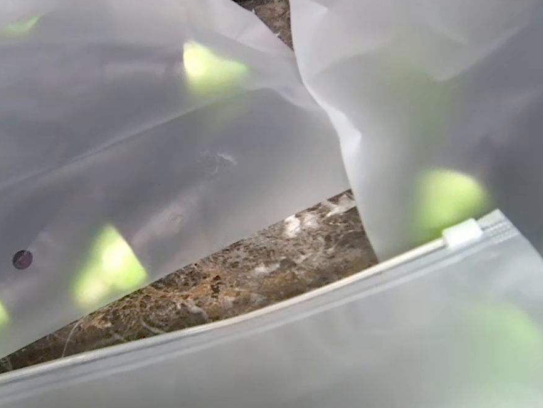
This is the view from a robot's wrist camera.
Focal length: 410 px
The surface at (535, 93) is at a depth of 19.6 cm.
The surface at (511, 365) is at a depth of 16.3 cm.
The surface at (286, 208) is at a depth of 19.9 cm.
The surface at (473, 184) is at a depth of 18.7 cm.
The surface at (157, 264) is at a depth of 17.1 cm.
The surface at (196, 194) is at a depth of 19.4 cm.
